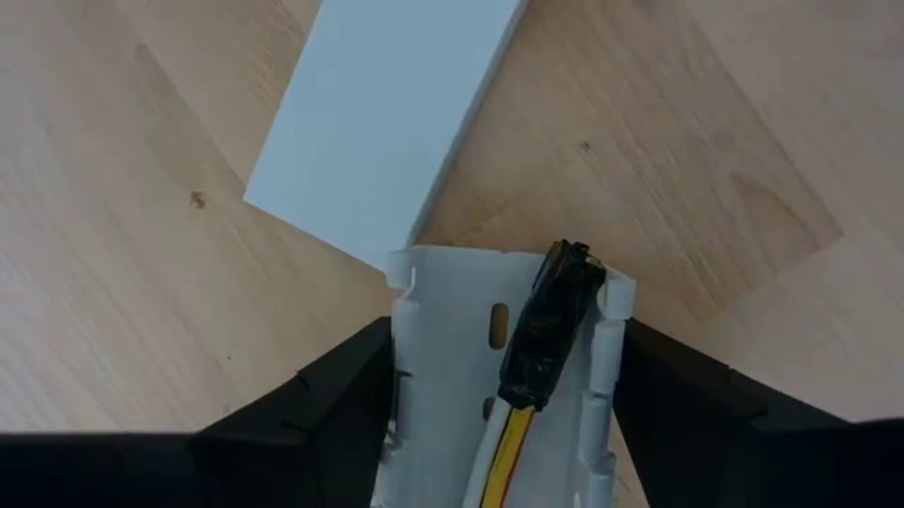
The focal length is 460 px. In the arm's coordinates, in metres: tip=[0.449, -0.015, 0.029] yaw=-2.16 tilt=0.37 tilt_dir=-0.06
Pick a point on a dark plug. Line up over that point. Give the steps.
Dark plug: pixel (555, 325)
Where the gripper would land: (497, 338)
Error right in the image: about 0.013 m
Error up in the image: about 0.006 m
Image right, in the arm's axes = (cos(yaw), sin(yaw)) = (cos(-2.16), sin(-2.16)) = (-0.556, -0.831)
Image up, in the arm's axes = (-sin(yaw), cos(yaw)) = (0.831, -0.556)
Move = error right * image right + error up * image up = 0.013 * (-0.556, -0.831) + 0.006 * (0.831, -0.556) = (-0.002, -0.014) m
Goal = tip + move = (0.449, -0.015) + (-0.002, -0.014) = (0.447, -0.029) m
Distance to move = sqrt((-0.002)^2 + (-0.014)^2) = 0.014 m
Lined up before moving (within 0.02 m)? 0.014 < 0.02, so yes
